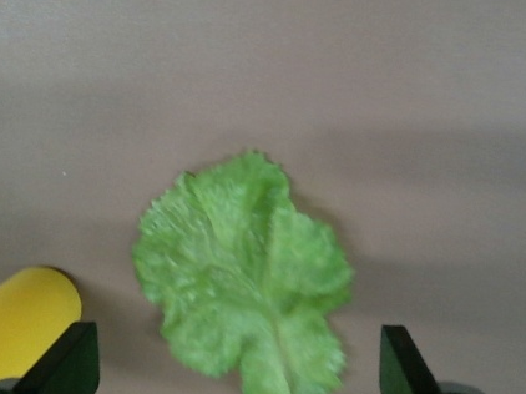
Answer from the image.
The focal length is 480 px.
the lettuce leaf at pixel (244, 282) physical width - 16.2 cm.
estimated depth of the lettuce leaf at pixel (244, 282) - 28.0 cm.
